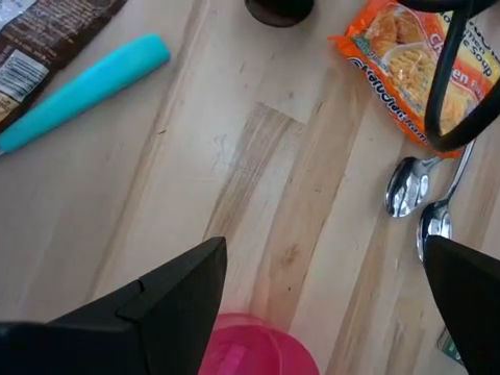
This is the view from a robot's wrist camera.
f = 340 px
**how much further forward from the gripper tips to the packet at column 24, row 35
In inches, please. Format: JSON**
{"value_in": 4.1}

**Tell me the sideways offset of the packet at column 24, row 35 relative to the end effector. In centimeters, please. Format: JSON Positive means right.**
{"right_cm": -16.0}

